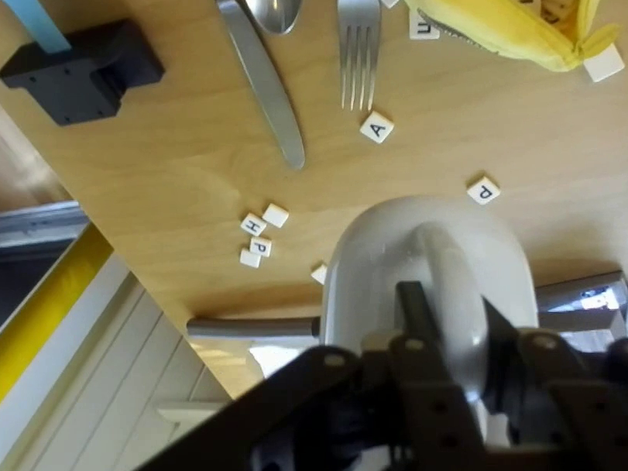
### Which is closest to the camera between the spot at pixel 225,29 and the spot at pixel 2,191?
The spot at pixel 225,29

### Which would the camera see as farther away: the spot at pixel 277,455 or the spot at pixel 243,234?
The spot at pixel 243,234

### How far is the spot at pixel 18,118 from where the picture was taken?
19.3 inches

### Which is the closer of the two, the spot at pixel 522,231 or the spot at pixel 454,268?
The spot at pixel 454,268

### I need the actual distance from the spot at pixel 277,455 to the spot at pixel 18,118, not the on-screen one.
18.9 inches

